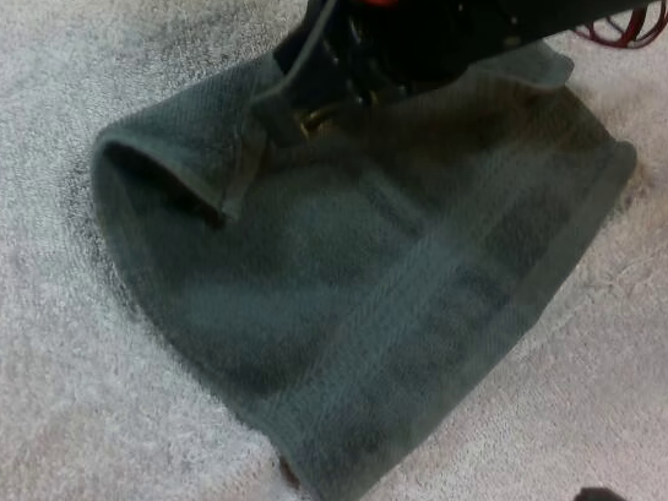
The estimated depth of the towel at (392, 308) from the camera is 36.4 cm.
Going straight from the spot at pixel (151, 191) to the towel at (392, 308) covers 12.8 cm.
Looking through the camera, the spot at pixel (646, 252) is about 43.5 cm away.
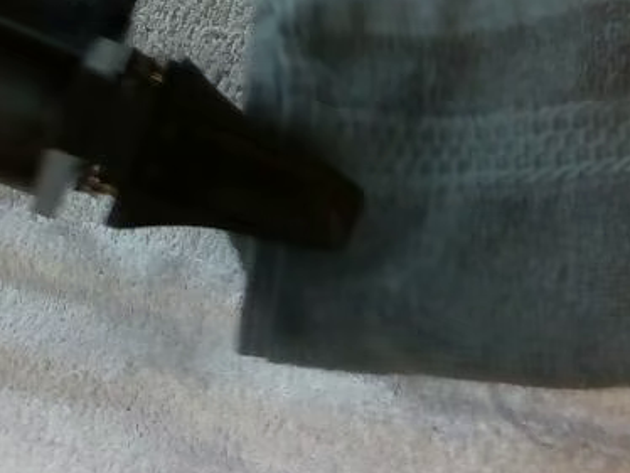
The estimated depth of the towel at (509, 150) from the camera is 32.9 cm.
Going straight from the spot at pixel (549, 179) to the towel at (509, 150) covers 1.6 cm.
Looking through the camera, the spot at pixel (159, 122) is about 26.8 cm away.
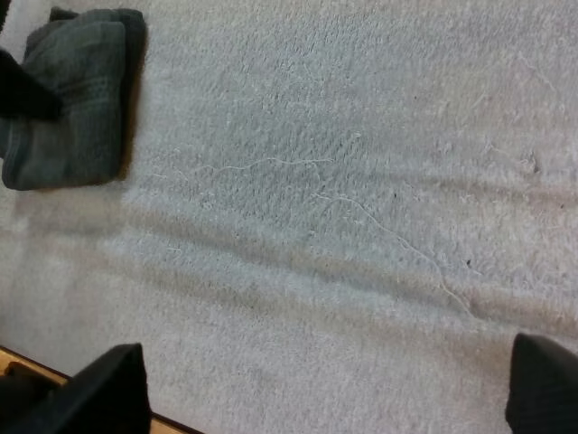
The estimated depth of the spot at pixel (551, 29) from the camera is 29.2 cm.
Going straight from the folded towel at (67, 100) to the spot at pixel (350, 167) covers 27.3 cm.
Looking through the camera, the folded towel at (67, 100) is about 47.8 cm away.
